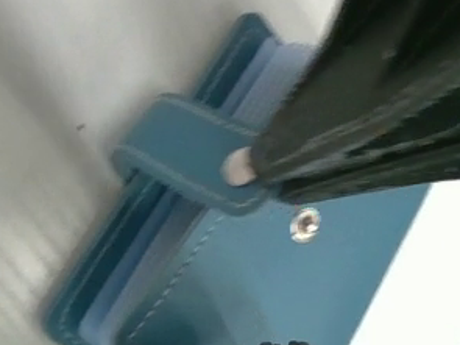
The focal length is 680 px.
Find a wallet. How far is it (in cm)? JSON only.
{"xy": [220, 270], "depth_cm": 15.5}
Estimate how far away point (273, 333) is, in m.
0.170
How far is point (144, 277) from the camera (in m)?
0.149
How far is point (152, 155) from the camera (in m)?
0.153
